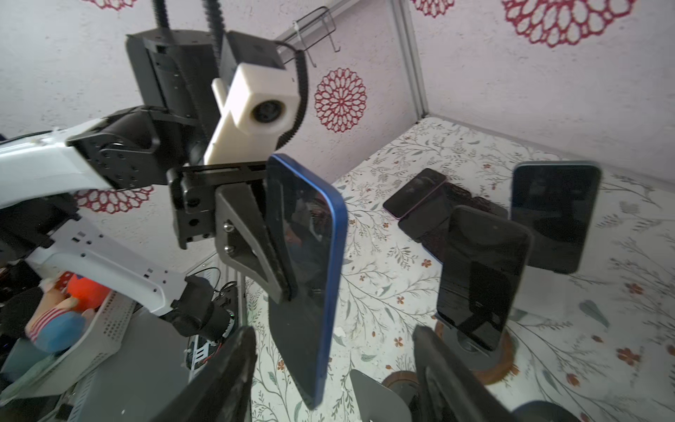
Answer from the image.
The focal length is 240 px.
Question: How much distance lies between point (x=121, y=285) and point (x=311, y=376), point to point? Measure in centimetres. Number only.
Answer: 42.5

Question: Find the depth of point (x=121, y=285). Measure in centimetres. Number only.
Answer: 38.2

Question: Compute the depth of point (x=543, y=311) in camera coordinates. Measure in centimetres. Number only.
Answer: 30.7

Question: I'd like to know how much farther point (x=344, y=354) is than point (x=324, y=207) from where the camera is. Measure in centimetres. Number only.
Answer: 28.7

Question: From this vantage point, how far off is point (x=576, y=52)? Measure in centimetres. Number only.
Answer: 37.9

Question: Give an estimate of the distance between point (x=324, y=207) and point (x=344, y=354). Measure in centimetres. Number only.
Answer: 36.7

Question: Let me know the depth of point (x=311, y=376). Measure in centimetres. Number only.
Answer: 12.4

